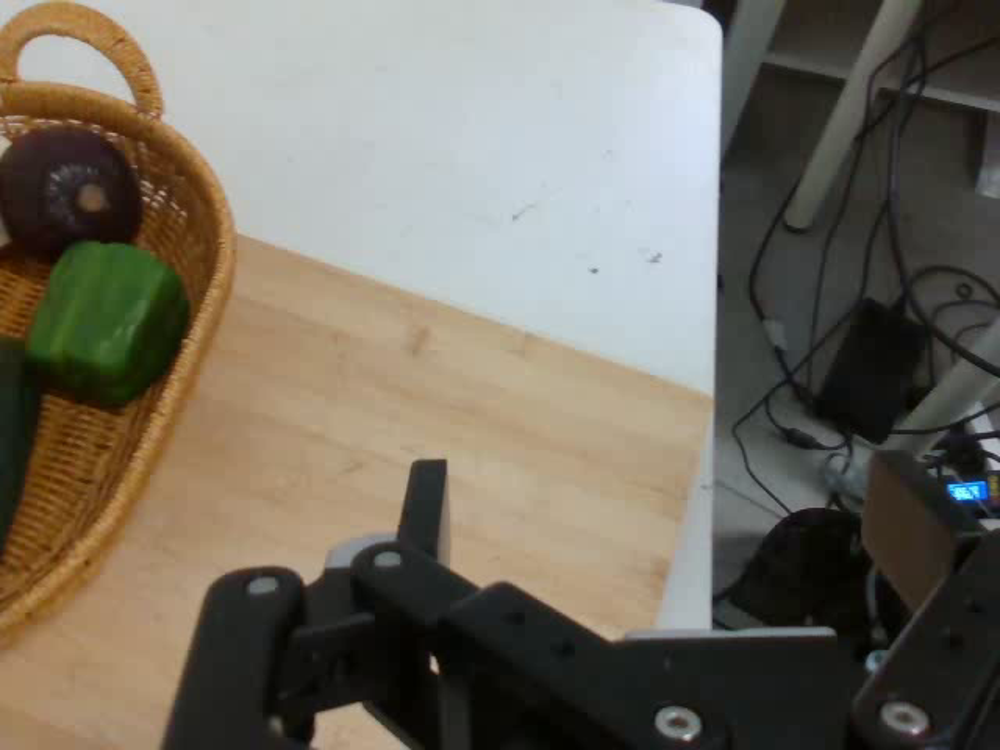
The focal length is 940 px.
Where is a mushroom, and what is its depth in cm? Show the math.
Location: (67, 183)
Edge pixels: (52, 126), (78, 239)
Size in pixels = √((78 − 52)² + (239 − 126)²) = 116 px
Real size ≈ 7.0 cm
Depth = focal length × real size ÷ size in pixels = 940 × 7.0 ÷ 116 = 56.7 cm
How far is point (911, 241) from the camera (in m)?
1.526
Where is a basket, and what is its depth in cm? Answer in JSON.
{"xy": [96, 453], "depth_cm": 53.3}
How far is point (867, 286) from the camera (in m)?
1.476
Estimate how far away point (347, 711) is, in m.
0.474
